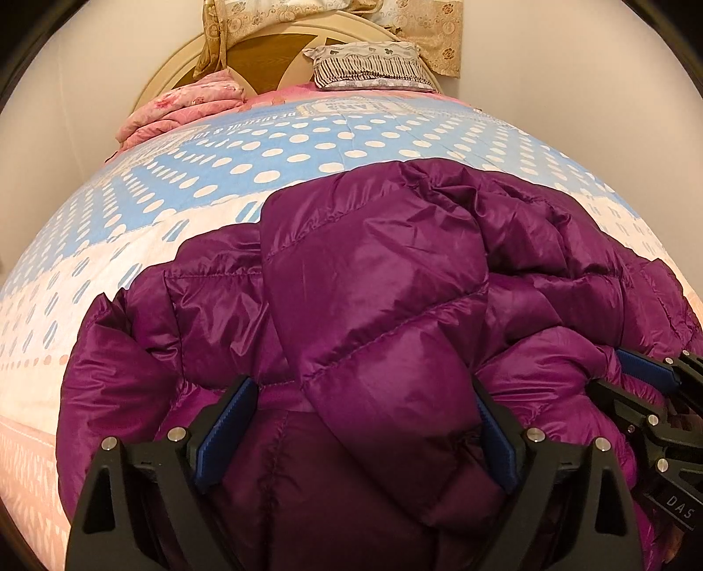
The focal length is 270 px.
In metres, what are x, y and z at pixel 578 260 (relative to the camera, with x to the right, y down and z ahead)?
(0.108, -0.020, 0.095)

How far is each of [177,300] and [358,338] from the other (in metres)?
0.09

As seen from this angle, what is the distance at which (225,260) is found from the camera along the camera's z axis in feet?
0.36

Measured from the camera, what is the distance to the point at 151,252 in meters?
0.19

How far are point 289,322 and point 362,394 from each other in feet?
0.12

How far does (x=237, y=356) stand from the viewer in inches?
3.94

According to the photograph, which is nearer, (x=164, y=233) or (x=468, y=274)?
(x=468, y=274)

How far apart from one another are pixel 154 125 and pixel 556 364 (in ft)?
4.12

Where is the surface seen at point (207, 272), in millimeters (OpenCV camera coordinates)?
(-66, -14, 110)

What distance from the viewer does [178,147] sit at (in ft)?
1.47

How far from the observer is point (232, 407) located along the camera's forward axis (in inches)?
3.18

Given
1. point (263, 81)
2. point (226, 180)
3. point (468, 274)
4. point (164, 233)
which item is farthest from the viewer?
point (263, 81)

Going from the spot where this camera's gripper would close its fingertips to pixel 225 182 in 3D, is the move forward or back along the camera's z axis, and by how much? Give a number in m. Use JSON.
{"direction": "forward", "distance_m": 0.136}

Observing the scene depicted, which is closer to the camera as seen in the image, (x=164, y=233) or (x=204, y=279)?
(x=204, y=279)

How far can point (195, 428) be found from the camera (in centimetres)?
6.8

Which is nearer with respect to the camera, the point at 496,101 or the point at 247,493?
the point at 247,493

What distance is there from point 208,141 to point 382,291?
564 millimetres

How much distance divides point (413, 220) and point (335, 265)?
0.03 m

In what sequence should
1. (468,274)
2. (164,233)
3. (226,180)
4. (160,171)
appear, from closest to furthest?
1. (468,274)
2. (164,233)
3. (226,180)
4. (160,171)

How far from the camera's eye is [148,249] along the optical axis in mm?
190

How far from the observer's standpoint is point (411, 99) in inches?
27.11

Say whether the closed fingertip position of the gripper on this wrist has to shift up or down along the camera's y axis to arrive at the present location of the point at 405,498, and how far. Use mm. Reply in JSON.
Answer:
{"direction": "down", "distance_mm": 24}

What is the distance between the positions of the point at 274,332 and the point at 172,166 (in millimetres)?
456

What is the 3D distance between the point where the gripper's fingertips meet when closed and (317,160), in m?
0.27

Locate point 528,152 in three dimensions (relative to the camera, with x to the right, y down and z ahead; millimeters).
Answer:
(339, -293, 385)

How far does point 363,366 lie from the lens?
3.01 inches

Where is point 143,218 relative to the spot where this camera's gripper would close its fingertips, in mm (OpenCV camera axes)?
(-240, -132, 99)
